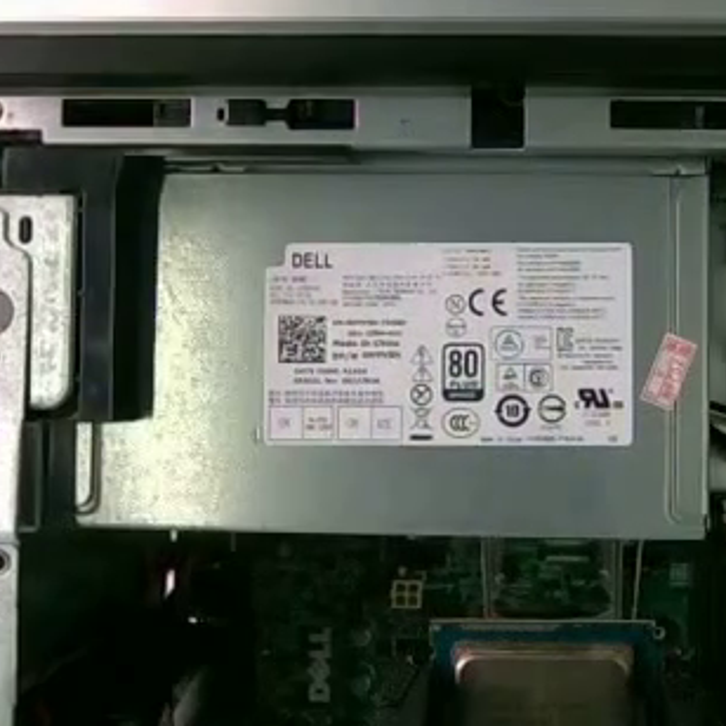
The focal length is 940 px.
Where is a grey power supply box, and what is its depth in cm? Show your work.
Location: (441, 347)
Edges: (157, 344), (704, 349)
Span in the image = √((704 − 157)² + (349 − 344)²) = 547 px
True span ≈ 11.6 cm
Distance from the camera = focal length × true span / span in the image = 940 × 11.6 / 547 = 19.9 cm
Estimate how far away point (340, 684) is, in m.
0.334
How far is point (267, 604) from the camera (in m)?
0.337
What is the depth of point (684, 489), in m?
0.195
